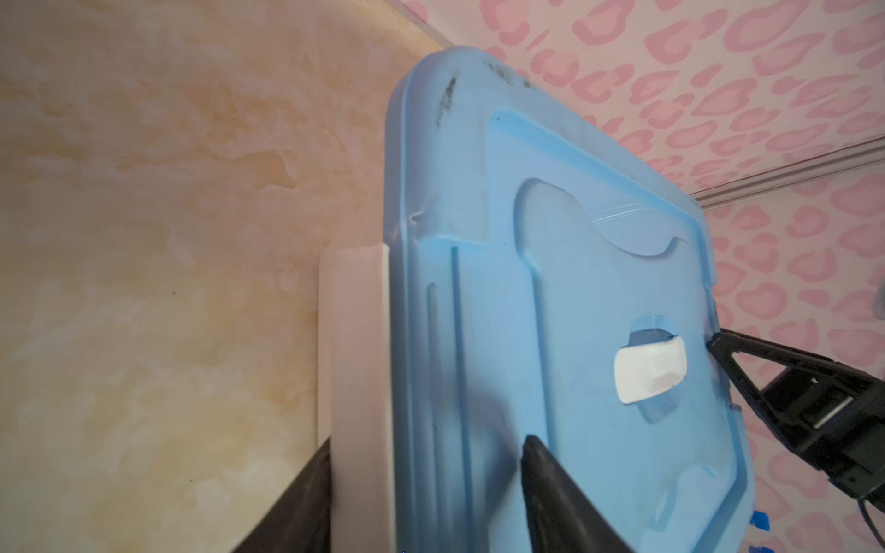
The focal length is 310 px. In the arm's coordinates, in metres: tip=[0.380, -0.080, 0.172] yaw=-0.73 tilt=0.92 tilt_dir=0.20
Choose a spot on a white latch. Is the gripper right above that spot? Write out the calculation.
White latch: pixel (356, 359)
Spot straight below the gripper: (428, 454)
Offset right in the picture ≈ -0.028 m
Offset up in the picture ≈ 0.026 m
Picture right, in the arm's axes = (cos(yaw), sin(yaw)) = (cos(-0.73), sin(-0.73)) = (0.745, -0.667)
Picture up, in the arm's axes = (-sin(yaw), cos(yaw)) = (0.667, 0.745)
Move = offset right · picture right + offset up · picture up = -0.028 · (0.745, -0.667) + 0.026 · (0.667, 0.745) = (-0.004, 0.038) m
Goal = tip + move = (0.380, -0.080) + (-0.004, 0.038) = (0.376, -0.042) m
Distance to move = √((-0.004)² + 0.038²) = 0.038 m
Lined up (within 0.02 m)? 0.038 ≥ 0.02, so no
